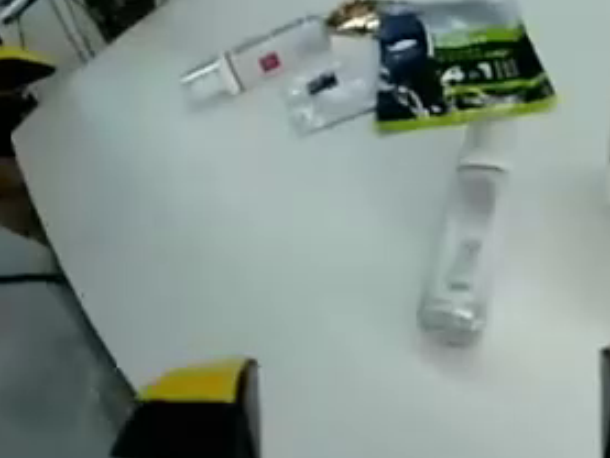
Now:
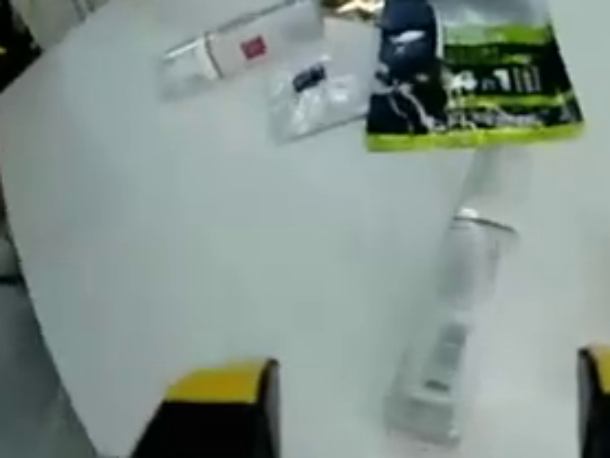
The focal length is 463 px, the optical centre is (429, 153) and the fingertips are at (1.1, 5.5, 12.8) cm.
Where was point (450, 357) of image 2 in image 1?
[467, 265]
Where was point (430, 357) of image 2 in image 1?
[450, 272]
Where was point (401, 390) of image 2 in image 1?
[429, 302]
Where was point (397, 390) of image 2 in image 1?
[425, 302]
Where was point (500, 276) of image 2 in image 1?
[500, 218]
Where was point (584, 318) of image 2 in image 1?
[574, 243]
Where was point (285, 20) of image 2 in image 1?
[296, 38]
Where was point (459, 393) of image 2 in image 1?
[478, 293]
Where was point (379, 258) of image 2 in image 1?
[397, 216]
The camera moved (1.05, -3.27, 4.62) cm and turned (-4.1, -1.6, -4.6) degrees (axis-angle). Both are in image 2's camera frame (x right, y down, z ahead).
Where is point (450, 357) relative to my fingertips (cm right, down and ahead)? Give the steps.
In image 1: (467, 265)
Lens distortion: too large to triangulate
Estimated depth ≈ 14.2 cm
Right of the camera ≈ 0.7 cm
Down from the camera ≈ 6.8 cm
From the fingertips = (right, down, depth) - fingertips = (0.7, 6.8, 14.2) - (1.1, 5.5, 12.8) = (-0.4, 1.3, 1.4) cm
Is that point where the fingertips would close? maybe
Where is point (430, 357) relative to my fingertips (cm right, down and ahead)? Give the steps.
In image 1: (450, 272)
Lens distortion: too large to triangulate
Estimated depth ≈ 14.4 cm
Right of the camera ≈ 0.0 cm
Down from the camera ≈ 6.8 cm
From the fingertips = (right, down, depth) - fingertips = (0.0, 6.8, 14.4) - (1.1, 5.5, 12.8) = (-1.1, 1.3, 1.6) cm
Is that point where the fingertips would close? no
